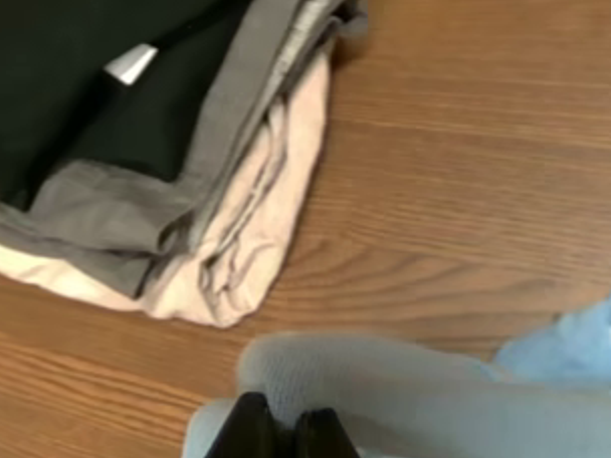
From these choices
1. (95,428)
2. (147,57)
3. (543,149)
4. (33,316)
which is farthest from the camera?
(33,316)

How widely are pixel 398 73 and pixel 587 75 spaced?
0.128 metres

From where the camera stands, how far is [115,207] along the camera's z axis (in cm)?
38.2

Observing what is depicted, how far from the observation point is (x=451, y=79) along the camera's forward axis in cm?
46.6

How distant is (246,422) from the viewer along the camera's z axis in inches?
3.28

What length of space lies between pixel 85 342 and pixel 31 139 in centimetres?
17.9

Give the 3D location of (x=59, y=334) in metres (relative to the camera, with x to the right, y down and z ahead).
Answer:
(-0.186, 0.079, 0.492)

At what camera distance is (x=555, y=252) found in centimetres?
41.3

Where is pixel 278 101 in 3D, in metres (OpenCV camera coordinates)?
(-0.019, -0.087, 0.441)

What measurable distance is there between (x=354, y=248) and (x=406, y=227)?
38 mm

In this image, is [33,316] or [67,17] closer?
[67,17]

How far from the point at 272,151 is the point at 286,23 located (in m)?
0.085

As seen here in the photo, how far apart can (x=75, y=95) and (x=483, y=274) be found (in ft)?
0.892

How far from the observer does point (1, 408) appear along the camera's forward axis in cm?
48.8

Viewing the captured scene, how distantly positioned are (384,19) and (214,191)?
0.660ft

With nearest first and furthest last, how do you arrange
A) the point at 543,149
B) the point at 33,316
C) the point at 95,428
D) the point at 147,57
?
the point at 147,57 → the point at 543,149 → the point at 95,428 → the point at 33,316

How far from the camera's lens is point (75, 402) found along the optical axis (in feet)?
1.550

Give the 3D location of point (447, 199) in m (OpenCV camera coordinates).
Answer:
(0.095, -0.020, 0.441)

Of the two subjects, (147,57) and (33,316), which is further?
(33,316)

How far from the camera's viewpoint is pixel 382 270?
44.0 centimetres

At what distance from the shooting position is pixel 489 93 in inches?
17.90

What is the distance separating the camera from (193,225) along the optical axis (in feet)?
1.336
